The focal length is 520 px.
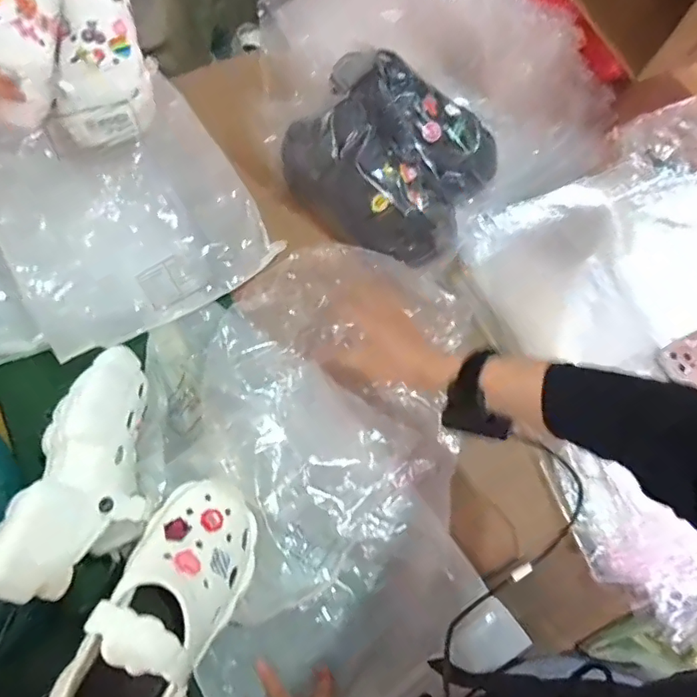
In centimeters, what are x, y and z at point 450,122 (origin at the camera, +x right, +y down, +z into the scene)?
(13.4, -29.8, 68.9)

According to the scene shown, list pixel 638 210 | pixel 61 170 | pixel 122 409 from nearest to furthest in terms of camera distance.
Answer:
pixel 122 409
pixel 61 170
pixel 638 210

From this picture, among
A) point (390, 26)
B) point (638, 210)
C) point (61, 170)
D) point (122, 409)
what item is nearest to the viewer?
point (122, 409)

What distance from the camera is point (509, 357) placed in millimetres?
688

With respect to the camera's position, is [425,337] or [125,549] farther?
[425,337]

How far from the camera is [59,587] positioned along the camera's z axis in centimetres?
49.5

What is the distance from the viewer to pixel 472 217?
736mm

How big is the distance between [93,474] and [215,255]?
0.31 meters

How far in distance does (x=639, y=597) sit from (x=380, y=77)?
68.6 centimetres

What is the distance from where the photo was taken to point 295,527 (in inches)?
23.78

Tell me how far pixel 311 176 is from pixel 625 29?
1.983ft

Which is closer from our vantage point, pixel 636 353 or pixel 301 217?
pixel 636 353

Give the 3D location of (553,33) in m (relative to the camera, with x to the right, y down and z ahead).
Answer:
(0.296, -0.453, 0.754)

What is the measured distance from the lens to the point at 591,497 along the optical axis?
0.60 metres

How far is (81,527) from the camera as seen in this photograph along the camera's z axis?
50.1 centimetres

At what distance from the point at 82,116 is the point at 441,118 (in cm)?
44.8

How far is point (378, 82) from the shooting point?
0.65 metres

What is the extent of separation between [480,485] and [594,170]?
485mm

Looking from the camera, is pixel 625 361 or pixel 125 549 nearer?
pixel 125 549

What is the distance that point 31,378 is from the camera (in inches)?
27.10

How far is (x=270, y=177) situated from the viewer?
29.65 inches

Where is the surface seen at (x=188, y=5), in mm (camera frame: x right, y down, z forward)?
(-319, -684, 1039)

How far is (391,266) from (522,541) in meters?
0.37
